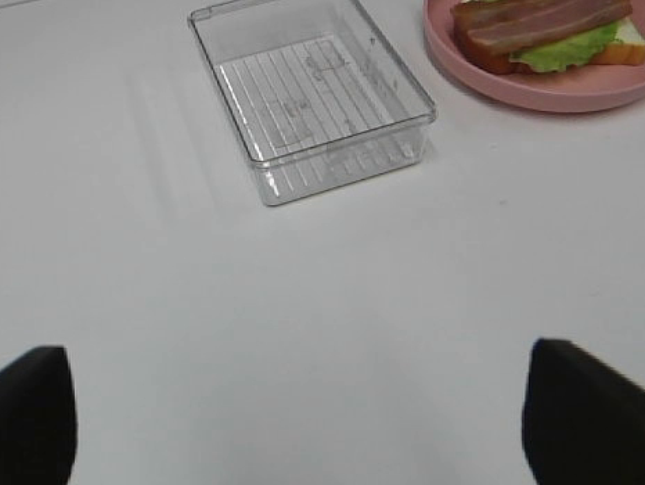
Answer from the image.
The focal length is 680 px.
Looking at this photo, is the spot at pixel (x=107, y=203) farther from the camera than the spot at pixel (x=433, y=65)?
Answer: nope
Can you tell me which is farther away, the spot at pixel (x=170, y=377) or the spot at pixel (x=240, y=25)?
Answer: the spot at pixel (x=240, y=25)
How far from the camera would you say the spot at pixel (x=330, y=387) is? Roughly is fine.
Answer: around 15 in
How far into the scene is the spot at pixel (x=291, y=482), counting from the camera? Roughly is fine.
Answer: around 14 in
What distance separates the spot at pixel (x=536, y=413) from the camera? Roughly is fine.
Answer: around 5 in
